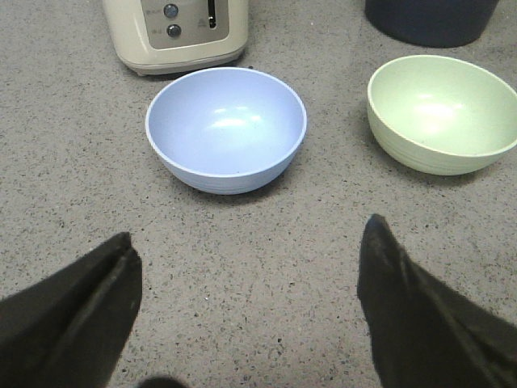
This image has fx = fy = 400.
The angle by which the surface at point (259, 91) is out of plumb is 24 deg.
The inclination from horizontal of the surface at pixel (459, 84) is 70 deg.
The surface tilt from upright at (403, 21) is 4 deg.
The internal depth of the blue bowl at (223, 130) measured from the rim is 4.8 cm.
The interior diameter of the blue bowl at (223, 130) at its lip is 12.8 cm.
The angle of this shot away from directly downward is 37 deg.
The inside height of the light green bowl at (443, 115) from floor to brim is 5.0 cm.
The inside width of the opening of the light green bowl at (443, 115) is 12.6 cm.
